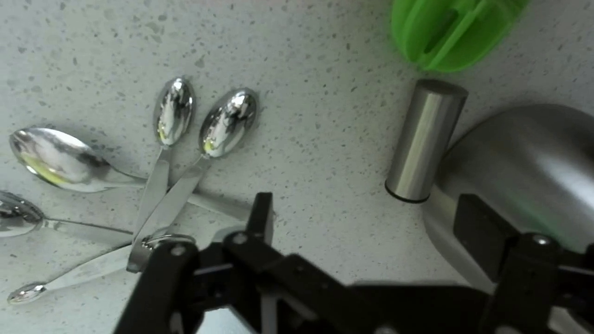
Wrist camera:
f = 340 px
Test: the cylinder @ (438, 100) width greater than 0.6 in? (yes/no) Yes.
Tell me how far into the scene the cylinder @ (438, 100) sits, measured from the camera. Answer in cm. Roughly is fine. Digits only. 21
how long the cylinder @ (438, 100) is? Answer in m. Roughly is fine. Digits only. 0.08
